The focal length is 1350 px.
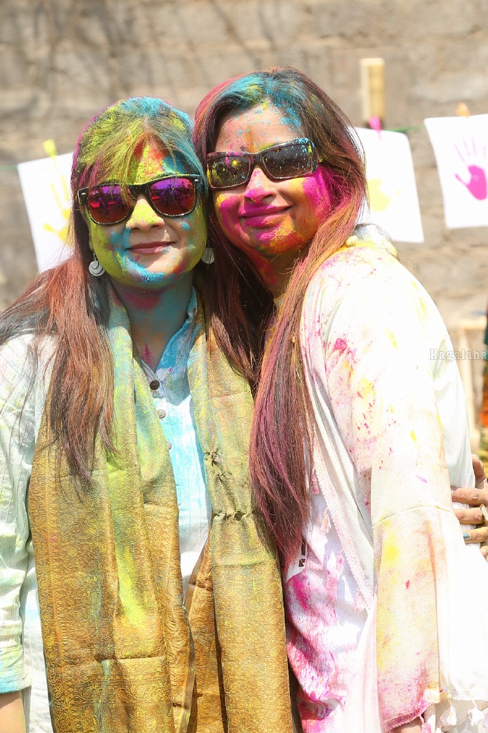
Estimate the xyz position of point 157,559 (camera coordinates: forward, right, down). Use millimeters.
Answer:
(2373, -153, 341)

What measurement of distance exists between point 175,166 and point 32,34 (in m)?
5.54

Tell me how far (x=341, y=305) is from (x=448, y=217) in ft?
9.99

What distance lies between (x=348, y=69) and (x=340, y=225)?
5.87 metres

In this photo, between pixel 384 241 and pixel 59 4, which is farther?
pixel 59 4

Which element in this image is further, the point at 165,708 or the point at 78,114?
the point at 78,114

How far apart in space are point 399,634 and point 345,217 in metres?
0.80

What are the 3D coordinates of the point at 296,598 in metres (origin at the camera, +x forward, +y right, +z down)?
(2.39, 0.09, 0.41)

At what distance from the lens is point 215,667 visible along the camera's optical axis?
241cm

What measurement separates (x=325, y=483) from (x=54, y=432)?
19.7 inches

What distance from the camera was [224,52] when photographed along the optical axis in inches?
315

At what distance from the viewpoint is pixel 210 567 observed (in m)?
2.39

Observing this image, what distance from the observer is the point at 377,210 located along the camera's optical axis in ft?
16.8

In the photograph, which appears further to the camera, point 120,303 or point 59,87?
point 59,87

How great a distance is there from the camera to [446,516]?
2.20m

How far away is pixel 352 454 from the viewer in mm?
2272

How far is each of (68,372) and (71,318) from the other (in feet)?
0.37

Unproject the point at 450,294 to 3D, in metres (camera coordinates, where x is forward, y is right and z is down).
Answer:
(8.40, 1.28, -0.44)

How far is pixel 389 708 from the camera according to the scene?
2132 millimetres

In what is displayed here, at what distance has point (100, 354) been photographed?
2.47 meters

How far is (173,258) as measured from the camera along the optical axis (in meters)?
2.51
